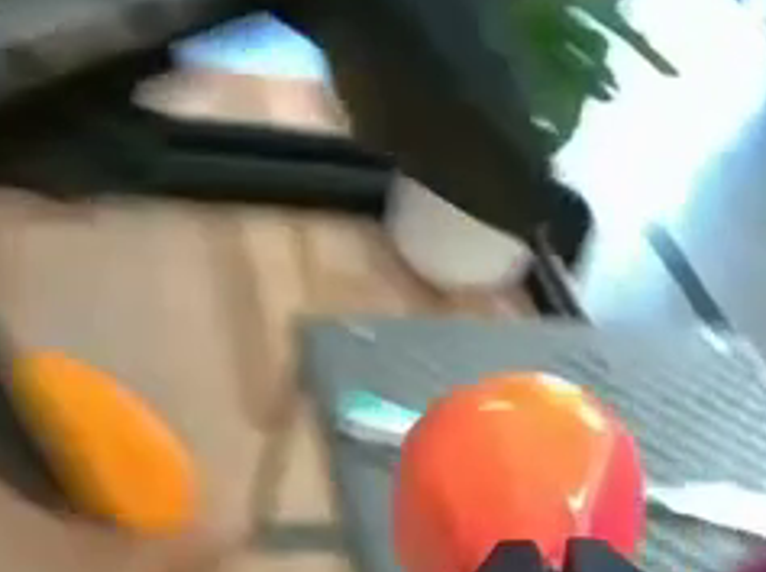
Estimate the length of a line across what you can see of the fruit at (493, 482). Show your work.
Real span ~ 3.2 cm
Edge pixels: (391, 511), (634, 444)
Apparent span = sqrt((634 - 391)**2 + (511 - 444)**2) = 252 px
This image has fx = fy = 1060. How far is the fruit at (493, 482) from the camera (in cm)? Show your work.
Distance from the camera = focal length * real span / apparent span = 1060 * 3.2 / 252 = 13.5 cm
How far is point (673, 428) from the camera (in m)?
0.43
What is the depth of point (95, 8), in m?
0.15
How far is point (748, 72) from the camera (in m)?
3.59
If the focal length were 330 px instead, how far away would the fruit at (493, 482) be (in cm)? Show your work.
Distance from the camera = focal length * real span / apparent span = 330 * 3.2 / 252 = 4.2 cm
